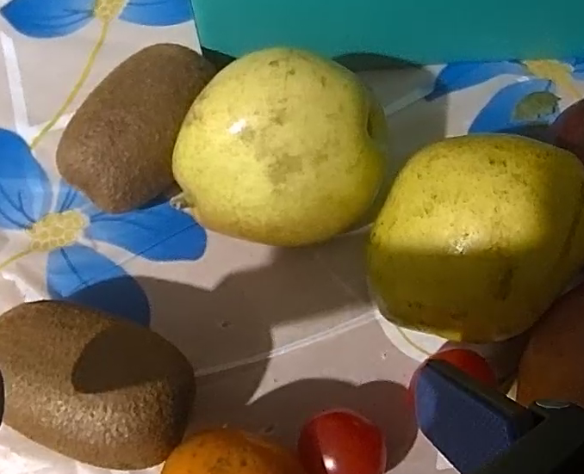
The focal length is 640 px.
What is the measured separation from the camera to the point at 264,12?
21.8cm

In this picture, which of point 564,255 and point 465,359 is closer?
point 564,255

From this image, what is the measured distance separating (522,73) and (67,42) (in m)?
0.198

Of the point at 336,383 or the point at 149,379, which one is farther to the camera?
the point at 336,383

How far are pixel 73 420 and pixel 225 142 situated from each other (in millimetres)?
90

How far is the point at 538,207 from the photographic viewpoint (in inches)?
6.39

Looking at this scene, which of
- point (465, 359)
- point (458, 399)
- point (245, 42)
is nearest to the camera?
point (458, 399)

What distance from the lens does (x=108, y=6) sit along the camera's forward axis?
0.899ft

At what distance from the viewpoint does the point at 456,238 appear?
6.58 inches

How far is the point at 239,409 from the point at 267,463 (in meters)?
0.042

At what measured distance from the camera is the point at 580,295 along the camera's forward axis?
0.170 metres

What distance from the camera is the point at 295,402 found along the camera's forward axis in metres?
0.203

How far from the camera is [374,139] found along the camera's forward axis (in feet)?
0.631

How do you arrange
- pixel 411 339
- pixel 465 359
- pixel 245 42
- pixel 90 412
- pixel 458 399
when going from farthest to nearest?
pixel 245 42 > pixel 411 339 > pixel 465 359 > pixel 90 412 > pixel 458 399

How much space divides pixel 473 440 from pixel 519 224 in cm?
6.9

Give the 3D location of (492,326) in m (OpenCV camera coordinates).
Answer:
(0.056, 0.025, 0.173)

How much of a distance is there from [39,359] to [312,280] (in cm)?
9.4

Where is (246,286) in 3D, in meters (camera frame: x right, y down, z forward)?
(-0.015, 0.017, 0.219)

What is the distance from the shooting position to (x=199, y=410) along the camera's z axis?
202 mm

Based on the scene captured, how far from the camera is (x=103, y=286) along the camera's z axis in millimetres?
219

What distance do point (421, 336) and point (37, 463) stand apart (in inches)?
5.30

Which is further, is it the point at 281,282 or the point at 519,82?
the point at 519,82

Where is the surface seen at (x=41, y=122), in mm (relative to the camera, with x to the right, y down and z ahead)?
(-103, -47, 249)
